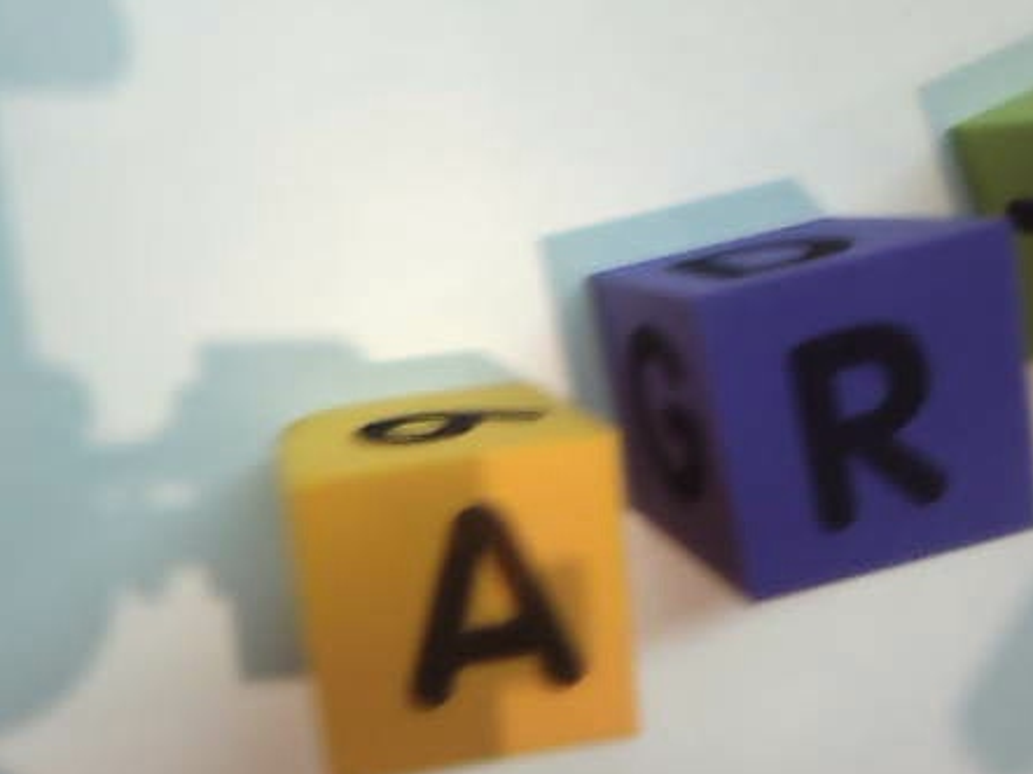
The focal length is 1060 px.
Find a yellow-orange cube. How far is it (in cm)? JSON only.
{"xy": [449, 515], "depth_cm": 15.2}
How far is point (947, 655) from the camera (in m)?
0.230
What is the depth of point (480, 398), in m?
0.189
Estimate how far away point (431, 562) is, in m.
0.153
